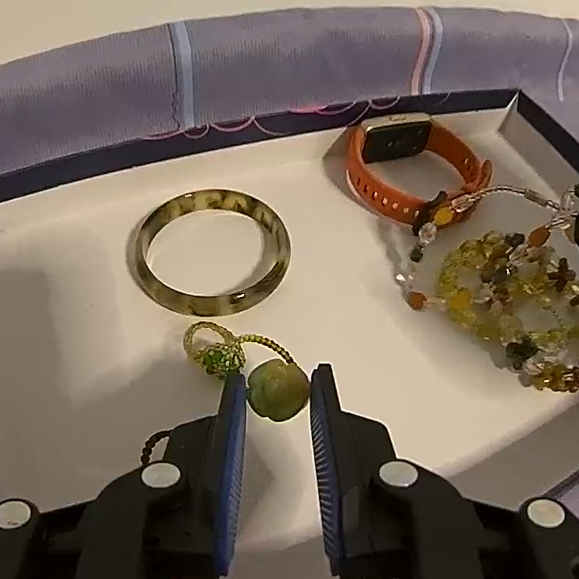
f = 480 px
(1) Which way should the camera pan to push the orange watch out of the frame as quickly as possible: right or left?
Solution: left
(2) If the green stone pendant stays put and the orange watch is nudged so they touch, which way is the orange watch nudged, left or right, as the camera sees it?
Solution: left
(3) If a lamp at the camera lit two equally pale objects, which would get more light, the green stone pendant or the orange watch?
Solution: the green stone pendant
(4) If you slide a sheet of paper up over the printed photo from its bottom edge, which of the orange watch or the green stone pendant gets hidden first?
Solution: the green stone pendant
